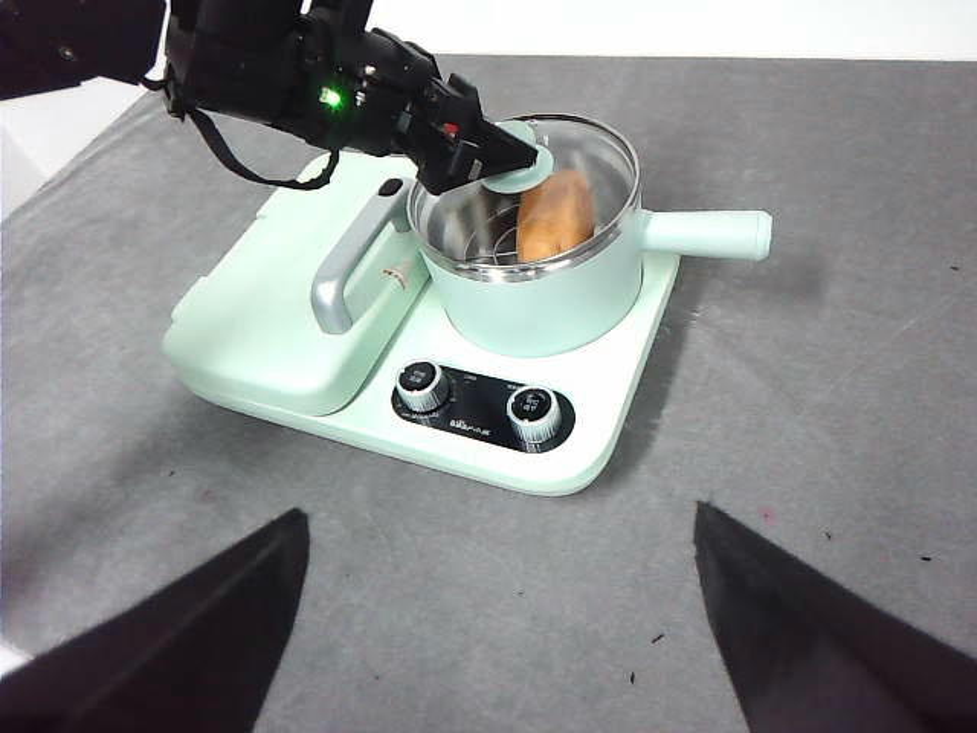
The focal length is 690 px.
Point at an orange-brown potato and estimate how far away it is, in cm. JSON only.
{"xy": [554, 222], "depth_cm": 45.5}
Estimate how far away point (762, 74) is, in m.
0.729
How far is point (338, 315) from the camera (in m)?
0.481
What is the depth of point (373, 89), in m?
0.359
